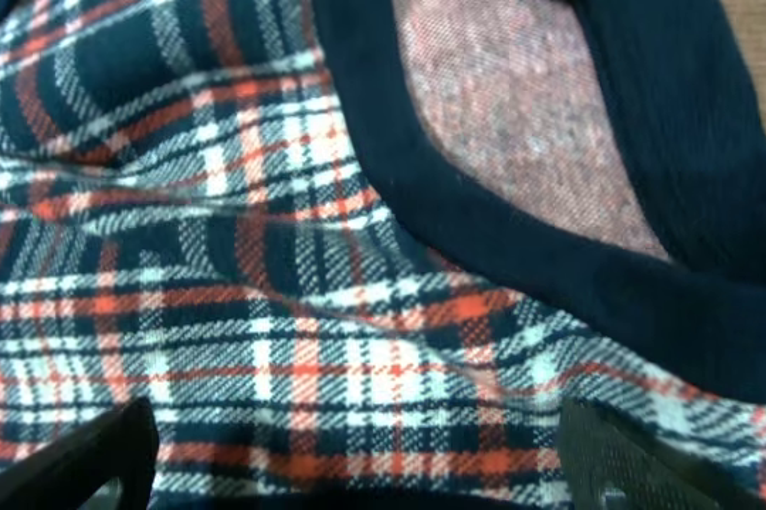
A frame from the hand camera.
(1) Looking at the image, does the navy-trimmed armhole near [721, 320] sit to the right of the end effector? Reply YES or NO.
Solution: YES.
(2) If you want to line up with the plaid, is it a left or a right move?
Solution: Left.
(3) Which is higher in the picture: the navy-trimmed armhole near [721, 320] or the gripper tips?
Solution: The navy-trimmed armhole near [721, 320].
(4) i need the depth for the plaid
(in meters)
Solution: 0.114 m.
